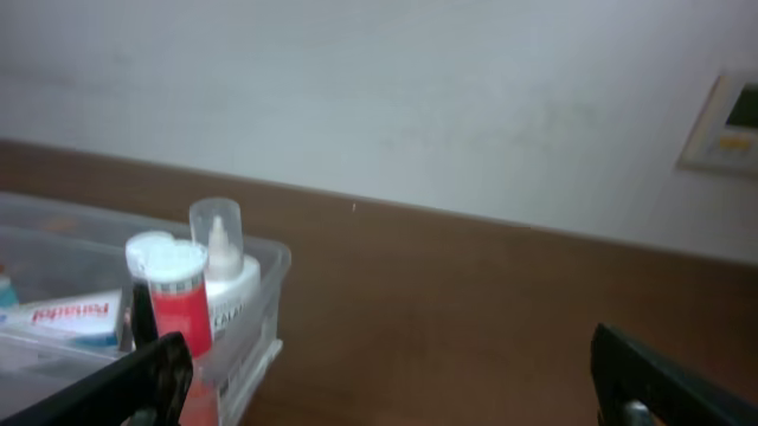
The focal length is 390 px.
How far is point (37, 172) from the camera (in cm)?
59.7
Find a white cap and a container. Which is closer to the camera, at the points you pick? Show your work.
White cap: at (225, 256), depth ~ 24.5 cm
Container: at (64, 238), depth ~ 33.4 cm
Comparison: 24.5 < 33.4
Closer to the camera: white cap
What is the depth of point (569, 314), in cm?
42.0
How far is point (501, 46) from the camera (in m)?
0.511
